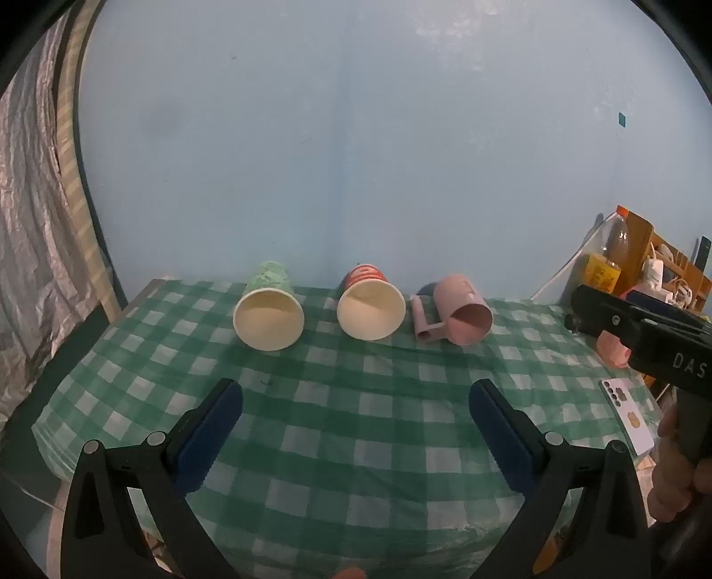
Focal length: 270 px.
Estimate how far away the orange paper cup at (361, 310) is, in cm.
35.6
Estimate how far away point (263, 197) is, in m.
0.388
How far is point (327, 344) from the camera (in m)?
0.355
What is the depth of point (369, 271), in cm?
38.3
